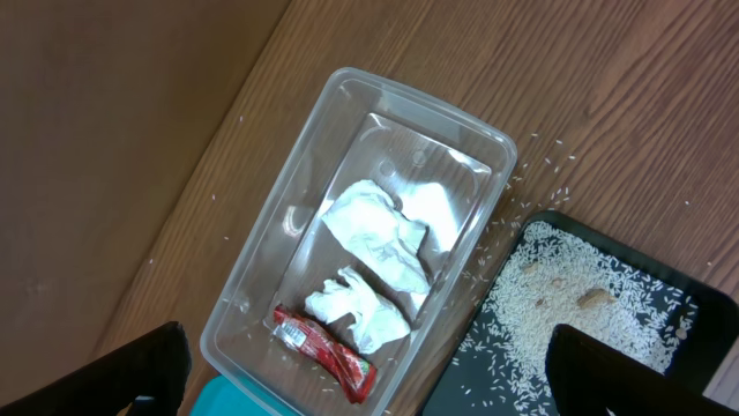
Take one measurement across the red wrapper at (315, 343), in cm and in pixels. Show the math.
True span ≈ 13.6 cm
Edge pixels: (276, 308), (369, 390)
Span in the image = √((369 − 276)² + (390 − 308)²) = 124 px
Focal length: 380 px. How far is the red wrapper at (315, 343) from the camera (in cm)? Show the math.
Depth = focal length × true span ÷ span in the image = 380 × 13.6 ÷ 124 = 41.7 cm
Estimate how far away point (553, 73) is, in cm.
39.1
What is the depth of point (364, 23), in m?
0.45
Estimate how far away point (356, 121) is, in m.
0.43
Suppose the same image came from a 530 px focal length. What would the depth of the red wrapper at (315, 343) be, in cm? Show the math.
Depth = focal length × true span ÷ span in the image = 530 × 13.6 ÷ 124 = 58.1 cm
